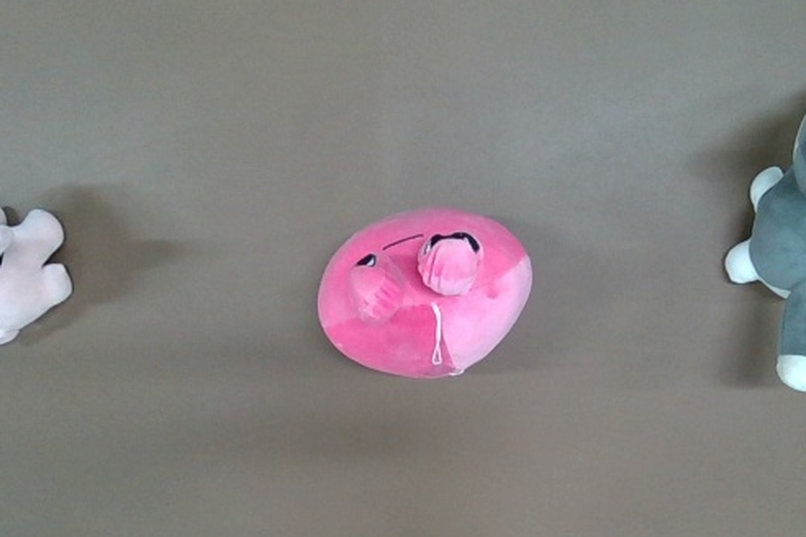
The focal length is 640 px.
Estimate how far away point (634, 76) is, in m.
0.594
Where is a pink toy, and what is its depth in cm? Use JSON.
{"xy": [426, 287], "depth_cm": 48.7}
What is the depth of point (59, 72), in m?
0.613
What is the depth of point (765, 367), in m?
0.642
